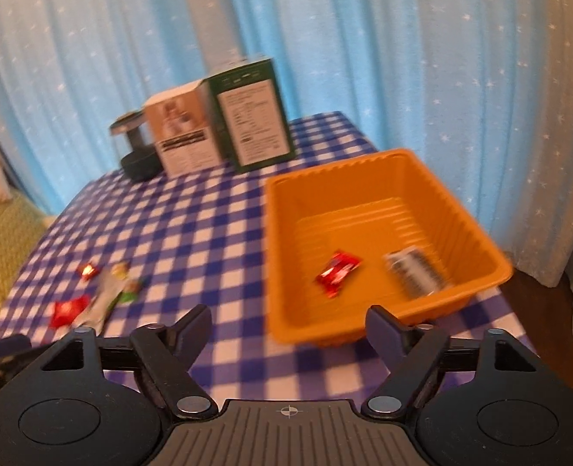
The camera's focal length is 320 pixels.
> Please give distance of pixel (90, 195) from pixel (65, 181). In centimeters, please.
roughly 66 centimeters
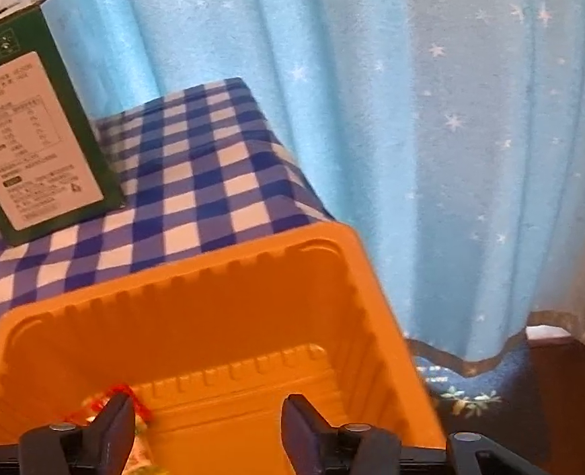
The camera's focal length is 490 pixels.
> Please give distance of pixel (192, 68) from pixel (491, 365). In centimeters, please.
roughly 88 centimeters
